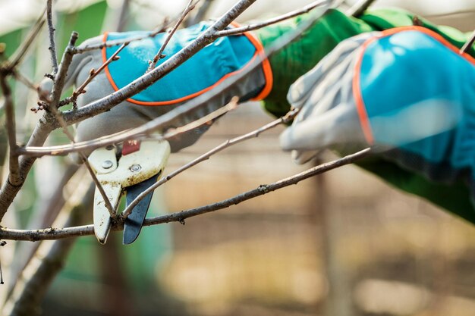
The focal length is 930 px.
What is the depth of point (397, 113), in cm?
78.6
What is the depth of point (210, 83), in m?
0.856
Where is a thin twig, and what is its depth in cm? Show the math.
Location: (209, 155)
Endpoints: (122, 213), (297, 110)
Size in the image = √((297 - 122)² + (213 - 110)²) = 203 px
True size ≈ 16.8 cm
Distance = focal length × true size / size in the image = 930 × 16.8 / 203 = 77.0 cm
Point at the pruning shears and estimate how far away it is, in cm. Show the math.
Location: (126, 181)
Endpoints: (102, 243), (142, 141)
Size in the image = √((142 - 102)² + (243 - 141)²) = 110 px
True size ≈ 9.7 cm
Distance = focal length × true size / size in the image = 930 × 9.7 / 110 = 82.0 cm
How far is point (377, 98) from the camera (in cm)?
78.3
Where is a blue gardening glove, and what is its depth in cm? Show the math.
Location: (168, 86)
Endpoints: (45, 88), (268, 65)
Size in the image = √((268 - 45)² + (88 - 65)²) = 224 px
True size ≈ 20.6 cm
Distance = focal length × true size / size in the image = 930 × 20.6 / 224 = 85.5 cm
